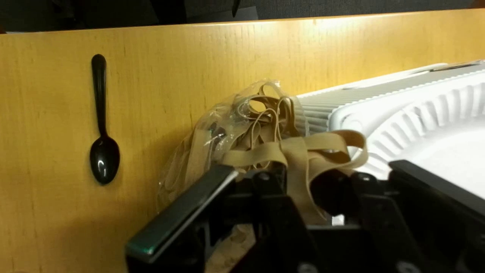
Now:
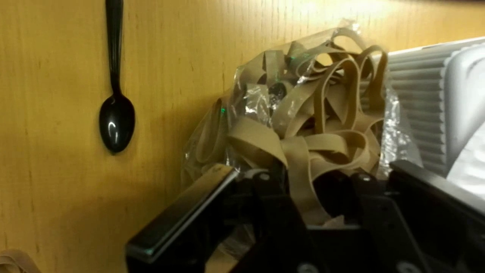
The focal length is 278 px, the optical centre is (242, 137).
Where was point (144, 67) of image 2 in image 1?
[125, 112]
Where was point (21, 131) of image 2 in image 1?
[24, 171]
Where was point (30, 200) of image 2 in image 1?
[33, 228]
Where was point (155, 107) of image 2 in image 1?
[135, 144]
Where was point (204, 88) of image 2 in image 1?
[175, 126]
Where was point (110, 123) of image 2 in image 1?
[99, 161]
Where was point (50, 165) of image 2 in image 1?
[49, 198]
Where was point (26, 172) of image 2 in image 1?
[29, 204]
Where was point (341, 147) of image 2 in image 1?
moved
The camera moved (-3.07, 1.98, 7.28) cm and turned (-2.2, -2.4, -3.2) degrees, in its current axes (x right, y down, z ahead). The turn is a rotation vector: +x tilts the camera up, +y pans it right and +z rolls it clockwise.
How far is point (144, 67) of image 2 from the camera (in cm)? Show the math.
Match in image 1: (125, 112)
Lens distortion: small
Without the rotation = (125, 112) rotated by (2.2, 2.4, 3.2) degrees = (140, 96)
Shift in y = 96 - 67 = 29 px
Pixels from centre = 96 - 137 = -41 px
Depth = (focal length * move down - pixels from centre * move ahead) / shift = (278 * 1.98 - (-41) * 7.28) / 29 = (550.44 - (-298.48)) / 29 = 848.92 / 29 = 29.3 cm
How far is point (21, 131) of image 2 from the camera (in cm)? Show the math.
Match in image 1: (24, 171)
Lens distortion: small
Without the rotation = (24, 171) rotated by (2.2, 2.4, 3.2) degrees = (42, 148)
Shift in x = 42 - 21 = 21 px
Pixels from centre = 42 - 242 = -200 px
Depth = (focal length * move right - pixels from centre * move ahead) / shift = (278 * (-3.07) - (-200) * 7.28) / 21 = (-853.46 - (-1456)) / 21 = 602.54 / 21 = 28.7 cm
